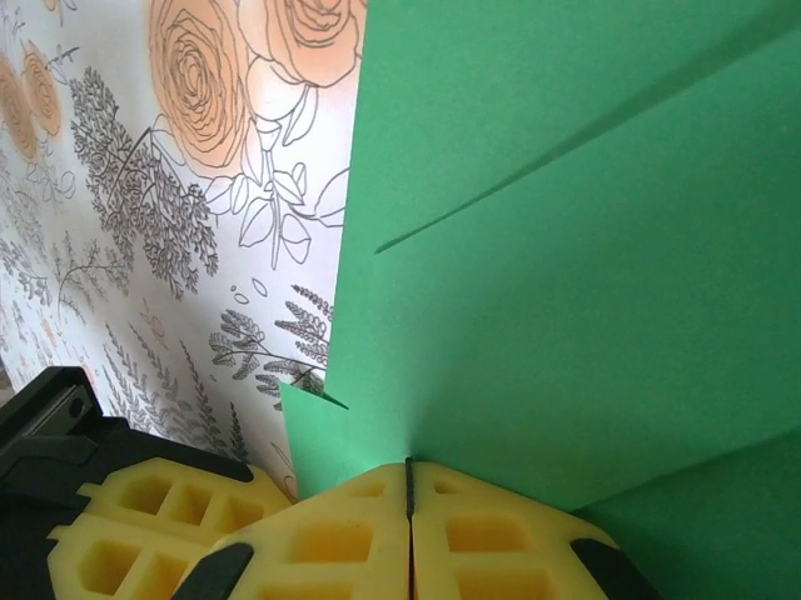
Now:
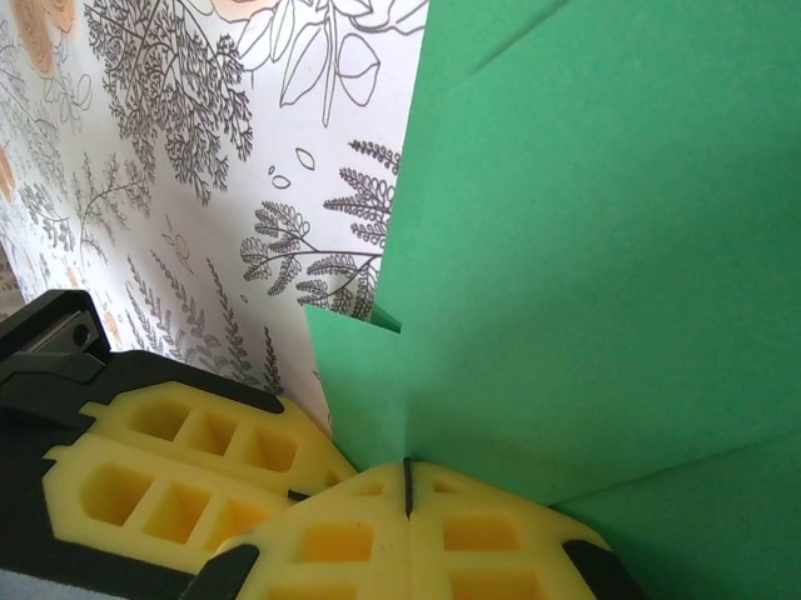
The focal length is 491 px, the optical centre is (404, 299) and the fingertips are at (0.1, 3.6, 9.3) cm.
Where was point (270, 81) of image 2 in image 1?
[231, 226]
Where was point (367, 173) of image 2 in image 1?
[305, 309]
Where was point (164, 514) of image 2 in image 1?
[149, 582]
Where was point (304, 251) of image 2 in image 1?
[261, 352]
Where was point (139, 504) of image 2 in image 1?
[128, 575]
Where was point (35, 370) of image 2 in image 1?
[38, 455]
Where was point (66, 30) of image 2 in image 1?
[53, 133]
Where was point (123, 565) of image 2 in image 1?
out of view
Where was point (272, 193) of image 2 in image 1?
[234, 304]
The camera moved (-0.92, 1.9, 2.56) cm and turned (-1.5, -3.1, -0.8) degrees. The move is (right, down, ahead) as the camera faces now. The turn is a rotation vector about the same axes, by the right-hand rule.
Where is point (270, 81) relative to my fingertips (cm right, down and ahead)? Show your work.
In image 1: (231, 226)
Lens distortion: small
With the camera's turn undone = (231, 226) rotated by (1.5, 3.1, 0.8) degrees = (261, 212)
Shift in y = 212 - 81 = 131 px
Pixels from centre = 212 - 299 = -87 px
Depth = (focal length * move down - pixels from centre * move ahead) / shift = (491 * 1.9 - (-87) * 2.56) / 131 = (932.9 - (-222.72)) / 131 = 1155.62 / 131 = 8.8 cm
Right of the camera = (x - centre x) * depth / focal length = (270 - 404) * 8.8 / 491 = -2.4 cm
Down from the camera = (y - centre y) * depth / focal length = (81 - 299) * 8.8 / 491 = -3.9 cm
Offset = (right, down, depth) - fingertips = (-2.4, -3.9, 8.8) - (0.1, 3.6, 9.3) = (-2.5, -7.5, -0.5) cm
Between the fingers? no
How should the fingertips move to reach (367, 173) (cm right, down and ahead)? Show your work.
In image 1: (305, 309)
Lens distortion: small
With the camera's turn undone = (305, 309) rotated by (1.5, 3.1, 0.8) degrees = (332, 295)
Shift in y = 295 - 173 = 122 px
Pixels from centre = 295 - 299 = -4 px
Depth = (focal length * move down - pixels from centre * move ahead) / shift = (491 * 1.9 - (-4) * 2.56) / 122 = (932.9 - (-10.24)) / 122 = 943.14 / 122 = 7.7 cm
Right of the camera = (x - centre x) * depth / focal length = (367 - 404) * 7.7 / 491 = -0.6 cm
Down from the camera = (y - centre y) * depth / focal length = (173 - 299) * 7.7 / 491 = -2.0 cm
Offset = (right, down, depth) - fingertips = (-0.6, -2.0, 7.7) - (0.1, 3.6, 9.3) = (-0.7, -5.6, -1.6) cm
Between the fingers? no
